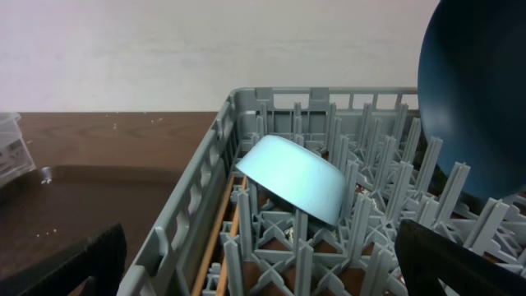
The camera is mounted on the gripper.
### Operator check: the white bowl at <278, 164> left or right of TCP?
Right

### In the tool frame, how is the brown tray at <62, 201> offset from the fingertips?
27.6cm to the left / 15.2cm down / 22.8cm forward

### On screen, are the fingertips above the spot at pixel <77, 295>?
Yes

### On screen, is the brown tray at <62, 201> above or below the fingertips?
Above

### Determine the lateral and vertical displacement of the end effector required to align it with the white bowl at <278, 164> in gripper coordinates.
1.5cm to the right / 4.1cm down

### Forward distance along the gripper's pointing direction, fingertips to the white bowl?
13.6cm

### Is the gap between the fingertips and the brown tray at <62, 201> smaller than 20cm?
No

